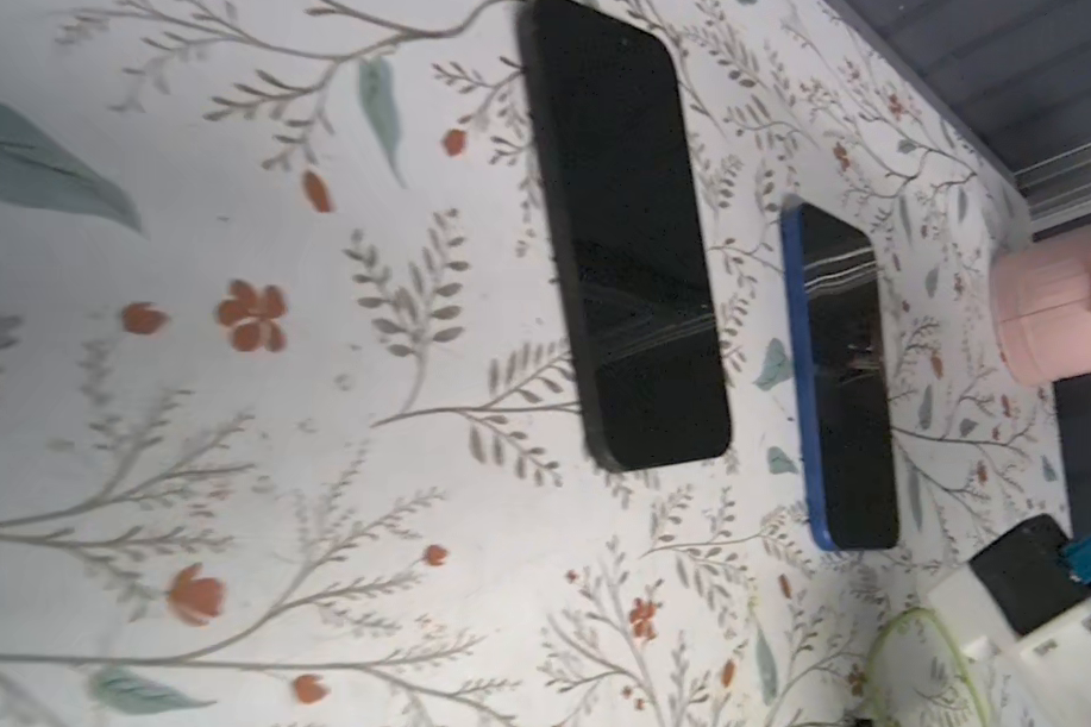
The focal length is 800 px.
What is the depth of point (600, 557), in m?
0.253
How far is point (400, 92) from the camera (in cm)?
22.4
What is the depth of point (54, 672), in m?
0.149
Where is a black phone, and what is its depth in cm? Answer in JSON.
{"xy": [604, 80], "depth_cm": 27.4}
